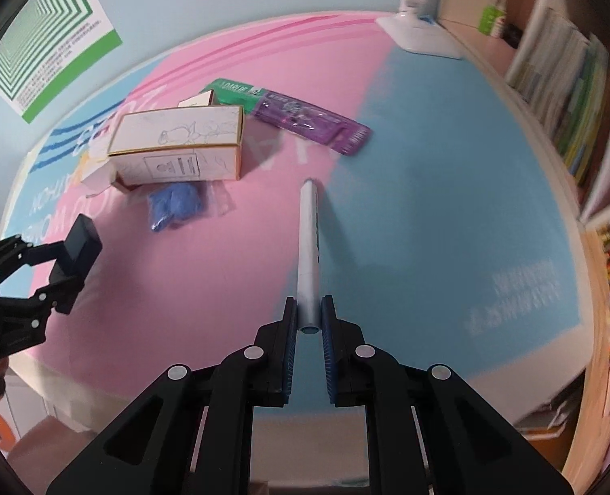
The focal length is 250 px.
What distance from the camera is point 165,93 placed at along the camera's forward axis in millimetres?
275

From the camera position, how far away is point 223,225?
7.73 inches

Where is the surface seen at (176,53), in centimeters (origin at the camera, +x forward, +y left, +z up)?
(32.4, 25.6, 38.1)

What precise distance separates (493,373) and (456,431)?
16.1 cm

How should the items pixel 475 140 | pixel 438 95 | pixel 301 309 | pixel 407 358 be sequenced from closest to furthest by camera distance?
pixel 301 309, pixel 407 358, pixel 475 140, pixel 438 95

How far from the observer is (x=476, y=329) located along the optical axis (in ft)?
0.491

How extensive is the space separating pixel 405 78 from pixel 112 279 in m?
0.400

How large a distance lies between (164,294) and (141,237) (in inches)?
2.63

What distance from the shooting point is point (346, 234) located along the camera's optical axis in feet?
0.600

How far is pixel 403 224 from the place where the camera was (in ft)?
0.591

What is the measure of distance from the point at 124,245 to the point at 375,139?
268 mm

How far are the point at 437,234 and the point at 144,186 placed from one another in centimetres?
28.6

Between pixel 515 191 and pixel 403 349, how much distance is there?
19.1 centimetres

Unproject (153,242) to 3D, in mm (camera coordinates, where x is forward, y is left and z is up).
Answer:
(200, 142, 4)

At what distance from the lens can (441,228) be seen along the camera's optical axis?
0.176m

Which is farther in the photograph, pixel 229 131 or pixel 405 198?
pixel 405 198

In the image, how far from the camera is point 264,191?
201 mm

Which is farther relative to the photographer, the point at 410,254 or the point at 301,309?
the point at 410,254

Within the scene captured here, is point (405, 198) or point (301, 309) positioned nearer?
point (301, 309)

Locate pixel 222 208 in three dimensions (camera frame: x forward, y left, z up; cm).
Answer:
(20.1, 7.0, 3.3)

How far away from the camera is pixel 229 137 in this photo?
6.46 inches

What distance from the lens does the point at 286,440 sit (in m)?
0.143

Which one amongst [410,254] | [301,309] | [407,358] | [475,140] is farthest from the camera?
[475,140]
